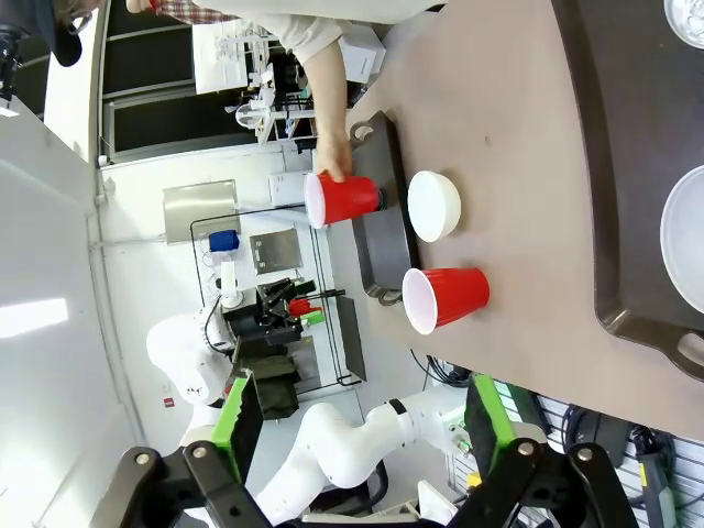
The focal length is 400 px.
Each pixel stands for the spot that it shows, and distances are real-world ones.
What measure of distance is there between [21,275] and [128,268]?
157.6 centimetres

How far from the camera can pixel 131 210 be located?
3.728m

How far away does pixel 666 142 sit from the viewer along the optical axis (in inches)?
10.54

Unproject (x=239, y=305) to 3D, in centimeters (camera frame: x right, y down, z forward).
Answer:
(-18.9, 5.6, 64.4)

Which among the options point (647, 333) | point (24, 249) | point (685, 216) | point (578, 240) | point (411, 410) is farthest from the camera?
point (24, 249)

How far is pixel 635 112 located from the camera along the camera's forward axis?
0.952ft

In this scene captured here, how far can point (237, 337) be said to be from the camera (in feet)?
2.135

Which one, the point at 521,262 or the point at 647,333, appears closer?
the point at 647,333

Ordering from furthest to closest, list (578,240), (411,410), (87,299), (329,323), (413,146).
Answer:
(329,323)
(87,299)
(411,410)
(413,146)
(578,240)

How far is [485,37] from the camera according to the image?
457 millimetres

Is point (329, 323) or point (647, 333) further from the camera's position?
point (329, 323)

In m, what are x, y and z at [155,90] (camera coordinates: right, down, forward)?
(-2.184, -2.004, 3.727)

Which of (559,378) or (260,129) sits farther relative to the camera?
(260,129)

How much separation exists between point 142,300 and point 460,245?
3.990m

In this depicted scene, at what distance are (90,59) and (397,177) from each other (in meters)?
4.267

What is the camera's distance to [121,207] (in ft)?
12.132

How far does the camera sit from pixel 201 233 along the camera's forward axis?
392.6 centimetres

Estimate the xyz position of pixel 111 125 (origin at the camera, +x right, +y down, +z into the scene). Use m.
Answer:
(-2.622, -1.585, 3.581)

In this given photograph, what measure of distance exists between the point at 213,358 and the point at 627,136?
68.4 cm

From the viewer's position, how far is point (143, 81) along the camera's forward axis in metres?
3.671

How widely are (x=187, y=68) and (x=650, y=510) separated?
16.020 feet

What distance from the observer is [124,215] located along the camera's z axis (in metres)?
3.712

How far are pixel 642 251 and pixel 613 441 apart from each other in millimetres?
373
